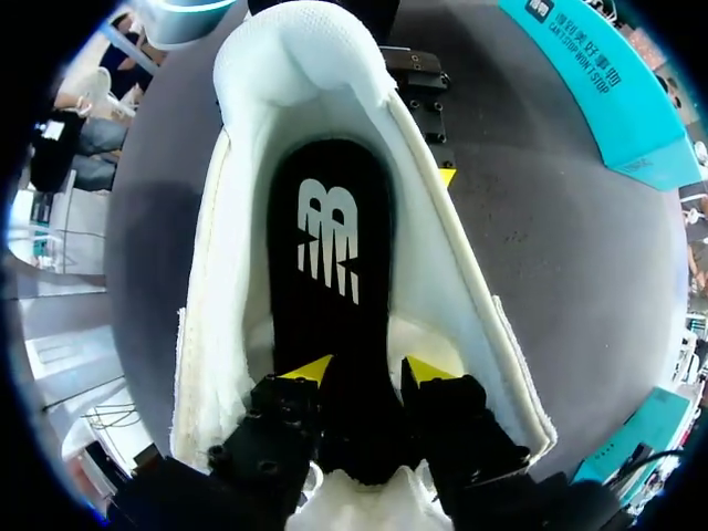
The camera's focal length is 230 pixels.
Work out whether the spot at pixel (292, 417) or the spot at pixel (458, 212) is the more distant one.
The spot at pixel (458, 212)

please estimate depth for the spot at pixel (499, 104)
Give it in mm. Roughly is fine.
~145 millimetres

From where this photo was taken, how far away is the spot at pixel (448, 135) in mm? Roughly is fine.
~147 millimetres

